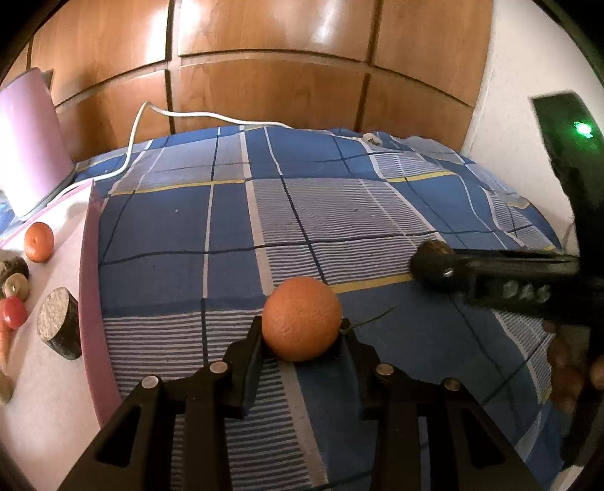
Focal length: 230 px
<question>How far into the scene is the blue checked bedcover at pixel <340, 212>, counting from the camera, in cm?</question>
<answer>Approx. 21.1 centimetres.</answer>
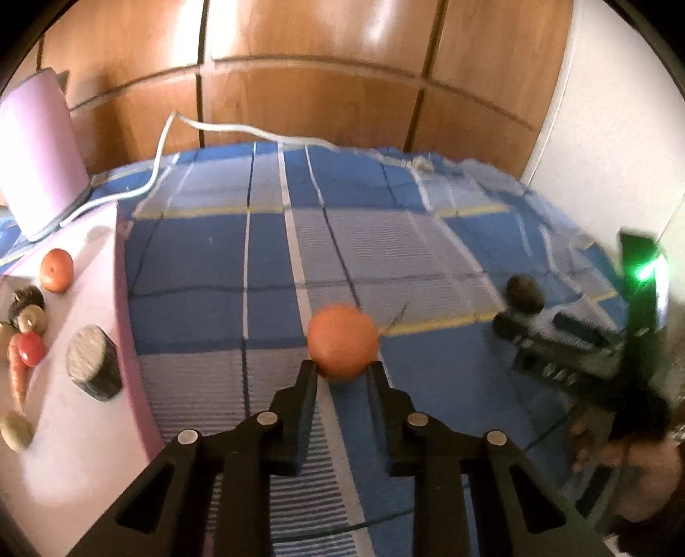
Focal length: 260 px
<question>How far into the scene is the surface at <224, 445>, counting from the camera, in cm?</question>
<answer>Approx. 6.4 centimetres.</answer>
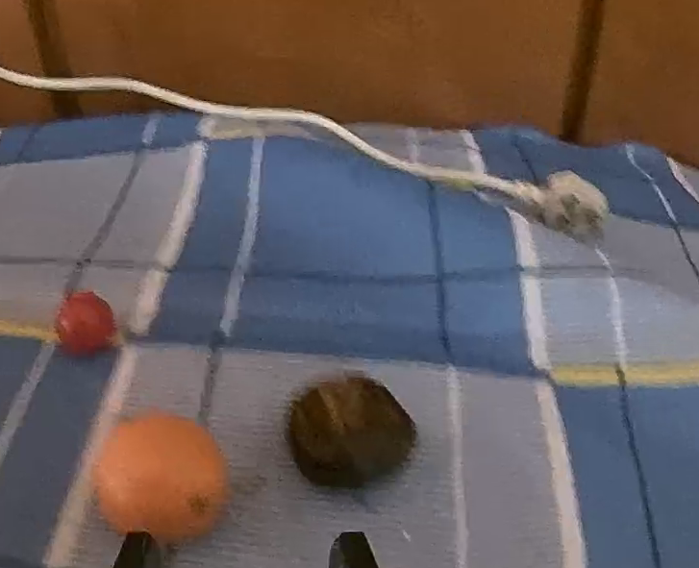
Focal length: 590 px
<question>How far into the scene is the blue checked tablecloth at pixel <592, 488>, counting from the camera, in cm?</question>
<answer>Approx. 19.5 centimetres.</answer>
